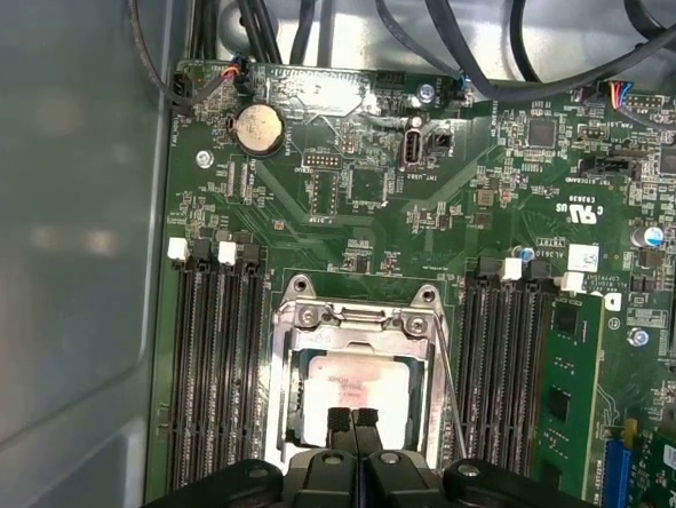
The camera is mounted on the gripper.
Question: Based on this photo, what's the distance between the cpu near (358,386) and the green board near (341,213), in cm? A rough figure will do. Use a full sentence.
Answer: A straight line from the cpu near (358,386) to the green board near (341,213) would be 7 cm long.

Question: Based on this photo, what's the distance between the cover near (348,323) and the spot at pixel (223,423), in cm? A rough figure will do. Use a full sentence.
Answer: A straight line from the cover near (348,323) to the spot at pixel (223,423) would be 7 cm long.

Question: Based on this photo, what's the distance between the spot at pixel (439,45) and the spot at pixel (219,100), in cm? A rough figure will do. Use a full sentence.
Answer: A straight line from the spot at pixel (439,45) to the spot at pixel (219,100) would be 10 cm long.

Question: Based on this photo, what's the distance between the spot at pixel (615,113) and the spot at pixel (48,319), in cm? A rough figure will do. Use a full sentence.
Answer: A straight line from the spot at pixel (615,113) to the spot at pixel (48,319) would be 23 cm long.

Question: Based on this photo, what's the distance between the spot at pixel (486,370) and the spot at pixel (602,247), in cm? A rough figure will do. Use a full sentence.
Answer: A straight line from the spot at pixel (486,370) to the spot at pixel (602,247) would be 7 cm long.

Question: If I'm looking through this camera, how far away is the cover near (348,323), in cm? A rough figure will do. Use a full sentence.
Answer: The cover near (348,323) is at a depth of 19 cm.

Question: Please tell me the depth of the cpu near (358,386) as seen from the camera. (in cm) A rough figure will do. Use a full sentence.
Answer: The cpu near (358,386) has a depth from the camera of 19 cm.

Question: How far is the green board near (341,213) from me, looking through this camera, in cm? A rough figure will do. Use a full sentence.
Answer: The green board near (341,213) appears at a camera distance of 20 cm.

